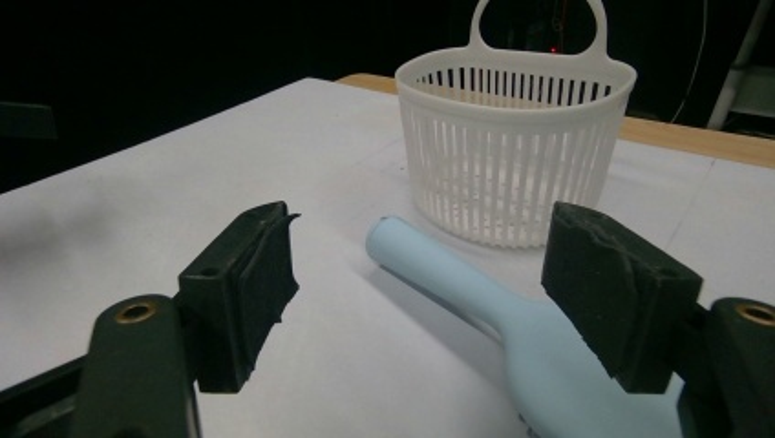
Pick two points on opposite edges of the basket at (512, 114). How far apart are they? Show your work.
True size ≈ 11.7 cm
Edge pixels: (403, 124), (618, 124)
Size in the image = 618 − 403 = 215 px
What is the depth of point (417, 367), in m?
0.19
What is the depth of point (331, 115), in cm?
46.7
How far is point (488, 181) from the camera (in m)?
0.22
